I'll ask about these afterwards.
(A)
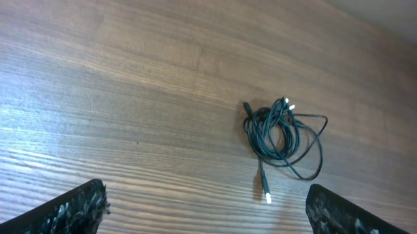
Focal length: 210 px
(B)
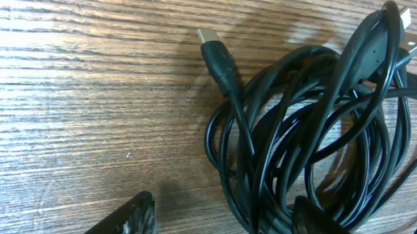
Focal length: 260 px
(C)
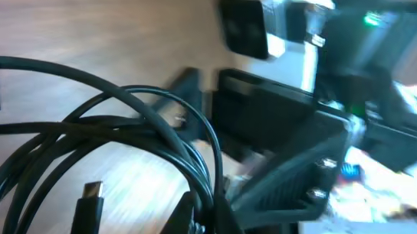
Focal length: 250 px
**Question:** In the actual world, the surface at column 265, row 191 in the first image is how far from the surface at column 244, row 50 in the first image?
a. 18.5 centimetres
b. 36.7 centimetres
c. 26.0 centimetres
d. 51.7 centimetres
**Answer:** c. 26.0 centimetres

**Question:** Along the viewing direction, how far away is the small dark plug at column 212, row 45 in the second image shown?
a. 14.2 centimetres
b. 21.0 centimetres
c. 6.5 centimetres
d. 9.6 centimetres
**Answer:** d. 9.6 centimetres

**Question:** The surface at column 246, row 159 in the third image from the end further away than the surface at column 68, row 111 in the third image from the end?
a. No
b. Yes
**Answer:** b. Yes

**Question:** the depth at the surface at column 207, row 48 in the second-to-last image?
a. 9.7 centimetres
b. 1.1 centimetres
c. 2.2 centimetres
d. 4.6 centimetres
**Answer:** a. 9.7 centimetres

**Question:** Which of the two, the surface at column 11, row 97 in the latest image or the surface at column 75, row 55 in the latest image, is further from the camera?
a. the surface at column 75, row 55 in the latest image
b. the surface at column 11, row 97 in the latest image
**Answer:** a. the surface at column 75, row 55 in the latest image

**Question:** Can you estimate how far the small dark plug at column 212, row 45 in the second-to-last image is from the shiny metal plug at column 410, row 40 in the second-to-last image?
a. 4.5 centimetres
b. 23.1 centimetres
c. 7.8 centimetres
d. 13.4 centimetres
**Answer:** c. 7.8 centimetres

